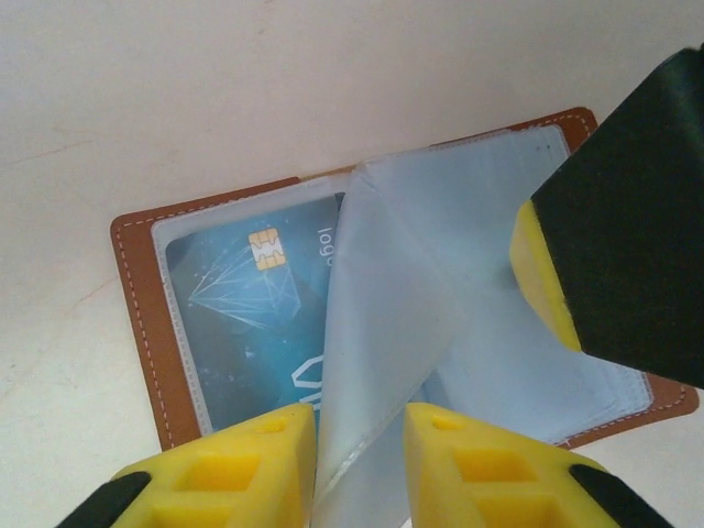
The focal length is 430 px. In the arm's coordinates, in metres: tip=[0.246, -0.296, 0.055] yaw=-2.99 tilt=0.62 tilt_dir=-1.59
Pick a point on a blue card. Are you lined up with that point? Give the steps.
Blue card: at (250, 277)
Going straight down, the gripper lands at: (347, 403)
Gap right in the image ≈ -0.029 m
Gap up in the image ≈ 0.038 m
Image right, in the arm's axes = (cos(yaw), sin(yaw)) = (cos(-2.99), sin(-2.99)) = (-0.989, -0.151)
Image up, in the arm's axes = (-sin(yaw), cos(yaw)) = (0.151, -0.989)
Move = gap right · image right + gap up · image up = -0.029 · (-0.989, -0.151) + 0.038 · (0.151, -0.989) = (0.034, -0.033) m
New position = tip + move = (0.246, -0.296) + (0.034, -0.033) = (0.280, -0.329) m
Length of the move = √(0.034² + (-0.033)²) = 0.047 m
Lined up (within 0.02 m)? 0.047 ≥ 0.02, so no
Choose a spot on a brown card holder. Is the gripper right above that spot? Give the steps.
Brown card holder: at (675, 398)
Going straight down, the gripper lands at: (347, 403)
Gap right in the image ≈ 0.110 m
Gap up in the image ≈ -0.003 m
Image right, in the arm's axes = (cos(yaw), sin(yaw)) = (cos(-2.99), sin(-2.99)) = (-0.989, -0.151)
Image up, in the arm's axes = (-sin(yaw), cos(yaw)) = (0.151, -0.989)
Move = gap right · image right + gap up · image up = 0.110 · (-0.989, -0.151) + (-0.003) · (0.151, -0.989) = (-0.109, -0.014) m
New position = tip + move = (0.246, -0.296) + (-0.109, -0.014) = (0.137, -0.310) m
Length of the move = √((-0.109)² + (-0.014)²) = 0.110 m
Lined up (within 0.02 m)? 0.110 ≥ 0.02, so no
